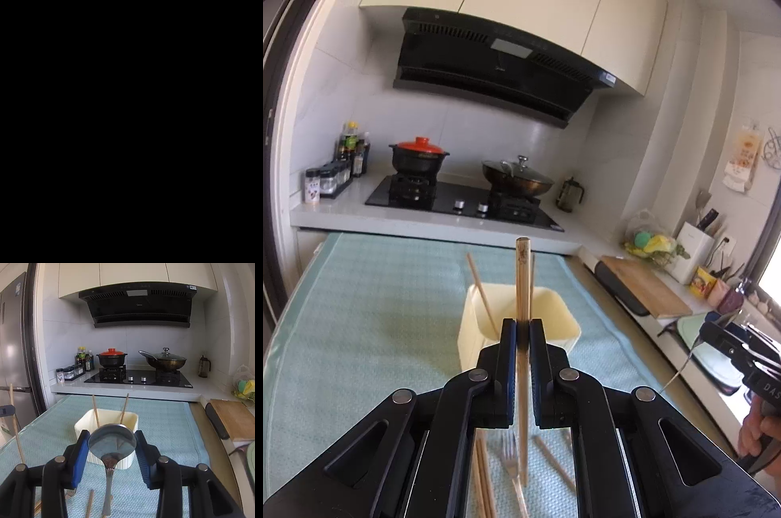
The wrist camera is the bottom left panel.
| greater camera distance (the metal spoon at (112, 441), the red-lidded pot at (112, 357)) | The red-lidded pot. |
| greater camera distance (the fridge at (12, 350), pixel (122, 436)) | The fridge at (12, 350). |
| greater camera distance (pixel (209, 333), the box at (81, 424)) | Pixel (209, 333). |
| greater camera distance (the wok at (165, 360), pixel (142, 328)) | Pixel (142, 328). |
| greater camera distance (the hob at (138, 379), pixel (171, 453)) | The hob at (138, 379). |
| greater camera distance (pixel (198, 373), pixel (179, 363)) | Pixel (198, 373). |
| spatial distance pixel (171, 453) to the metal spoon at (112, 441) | 37.2cm. |
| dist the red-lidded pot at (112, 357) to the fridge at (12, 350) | 87.4cm. |
